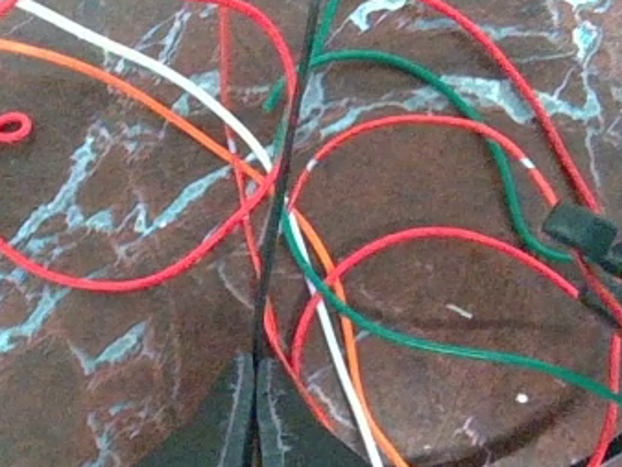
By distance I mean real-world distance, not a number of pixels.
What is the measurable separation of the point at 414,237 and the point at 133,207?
0.061 meters

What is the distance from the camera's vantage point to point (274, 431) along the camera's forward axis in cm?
9.7

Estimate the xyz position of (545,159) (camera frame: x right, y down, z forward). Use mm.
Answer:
(53, -16, 169)

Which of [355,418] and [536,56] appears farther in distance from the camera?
[536,56]

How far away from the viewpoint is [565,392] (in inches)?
6.33

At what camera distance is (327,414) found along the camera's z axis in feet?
0.495

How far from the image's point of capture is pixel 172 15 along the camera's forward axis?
0.158 meters

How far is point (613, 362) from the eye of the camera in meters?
0.163

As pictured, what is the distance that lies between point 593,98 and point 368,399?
0.285ft

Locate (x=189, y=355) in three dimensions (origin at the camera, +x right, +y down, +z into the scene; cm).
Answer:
(-2.5, 2.5, 14.8)

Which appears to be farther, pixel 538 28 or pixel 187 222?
pixel 538 28

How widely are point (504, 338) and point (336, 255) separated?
1.63 inches

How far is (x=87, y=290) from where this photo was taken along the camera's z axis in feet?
0.479

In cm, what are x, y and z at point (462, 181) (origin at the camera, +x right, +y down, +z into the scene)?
(3.3, -1.1, 16.4)

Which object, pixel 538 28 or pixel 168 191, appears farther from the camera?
pixel 538 28

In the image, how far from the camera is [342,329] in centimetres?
15.4

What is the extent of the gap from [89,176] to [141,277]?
0.024 m

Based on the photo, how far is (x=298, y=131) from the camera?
159 mm

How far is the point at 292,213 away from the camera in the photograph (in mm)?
156

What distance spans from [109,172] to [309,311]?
0.168 feet
